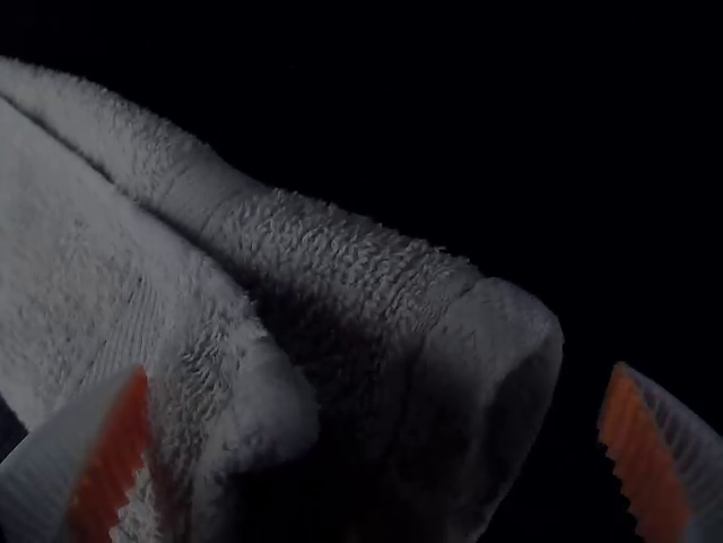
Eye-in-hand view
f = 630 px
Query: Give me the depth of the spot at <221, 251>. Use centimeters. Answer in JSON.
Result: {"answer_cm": 12.6}
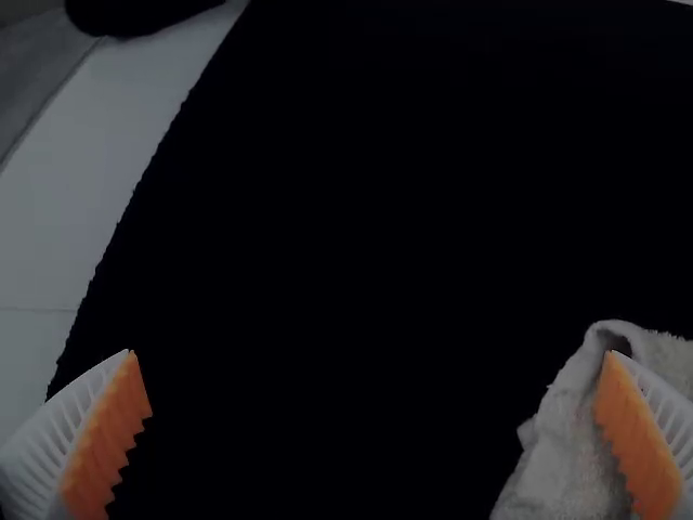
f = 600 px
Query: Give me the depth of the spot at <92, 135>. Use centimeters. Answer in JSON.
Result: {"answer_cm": 50.3}
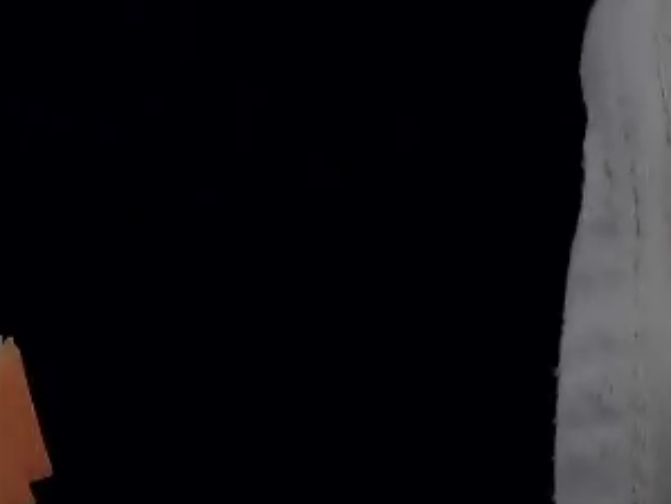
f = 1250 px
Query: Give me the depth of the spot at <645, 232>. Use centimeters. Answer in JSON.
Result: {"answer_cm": 19.6}
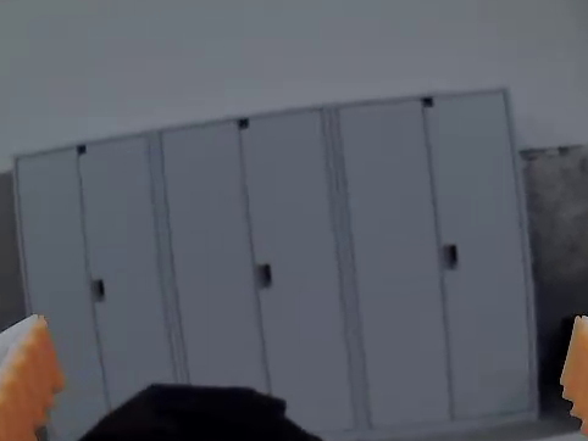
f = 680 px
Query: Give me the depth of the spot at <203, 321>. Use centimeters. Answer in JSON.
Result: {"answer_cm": 374.9}
